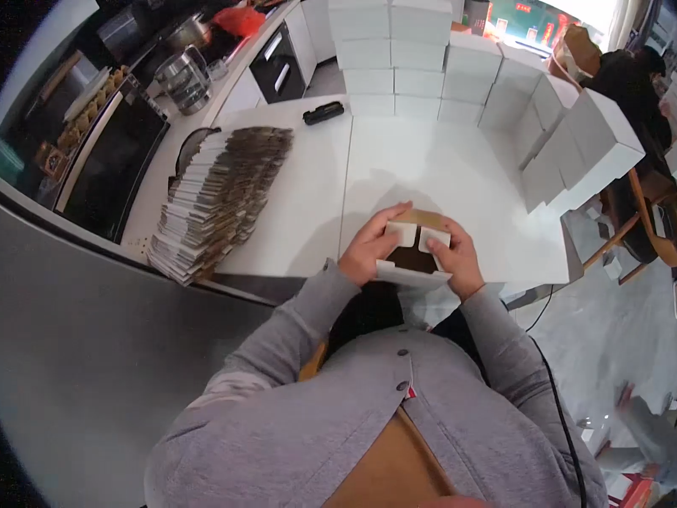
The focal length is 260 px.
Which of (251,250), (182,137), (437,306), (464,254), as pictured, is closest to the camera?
(464,254)

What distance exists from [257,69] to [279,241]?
3.482 ft

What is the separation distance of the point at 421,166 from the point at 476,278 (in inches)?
12.18

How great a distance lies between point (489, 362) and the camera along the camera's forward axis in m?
0.36

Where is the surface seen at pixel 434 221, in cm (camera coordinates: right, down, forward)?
(16.4, -5.7, 42.1)

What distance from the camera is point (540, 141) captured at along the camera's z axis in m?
0.38

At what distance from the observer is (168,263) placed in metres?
0.45

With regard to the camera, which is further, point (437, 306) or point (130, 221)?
point (437, 306)

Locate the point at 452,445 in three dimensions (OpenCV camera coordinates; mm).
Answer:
(110, 194, 189)

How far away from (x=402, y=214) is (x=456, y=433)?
344 millimetres

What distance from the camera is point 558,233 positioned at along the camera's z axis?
1.475ft

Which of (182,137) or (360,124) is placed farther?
(182,137)

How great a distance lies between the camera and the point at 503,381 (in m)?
0.33

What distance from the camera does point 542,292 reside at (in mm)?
689

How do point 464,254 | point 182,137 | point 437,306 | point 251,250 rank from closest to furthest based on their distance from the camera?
point 464,254 → point 251,250 → point 182,137 → point 437,306

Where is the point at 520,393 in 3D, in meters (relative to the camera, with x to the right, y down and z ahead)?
(0.296, 0.234, 0.305)

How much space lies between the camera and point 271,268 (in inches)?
21.58

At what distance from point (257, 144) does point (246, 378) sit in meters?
0.45

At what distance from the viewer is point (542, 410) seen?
10.10 inches

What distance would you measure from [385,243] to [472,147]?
38.2 cm

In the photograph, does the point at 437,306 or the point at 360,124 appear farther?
the point at 437,306

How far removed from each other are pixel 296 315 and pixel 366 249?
0.505 feet

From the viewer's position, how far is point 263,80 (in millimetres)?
1119
